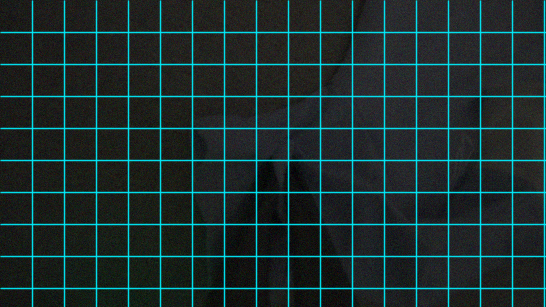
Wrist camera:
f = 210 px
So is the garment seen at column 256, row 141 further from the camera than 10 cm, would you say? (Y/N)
N.
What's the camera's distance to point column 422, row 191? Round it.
Roughly 12 cm.
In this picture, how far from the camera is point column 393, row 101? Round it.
Roughly 11 cm.
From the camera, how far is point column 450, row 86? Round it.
Roughly 12 cm.
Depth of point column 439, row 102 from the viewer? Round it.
Roughly 12 cm.
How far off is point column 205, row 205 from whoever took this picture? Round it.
Roughly 8 cm.
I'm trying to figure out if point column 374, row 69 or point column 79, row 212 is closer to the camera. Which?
Point column 79, row 212.
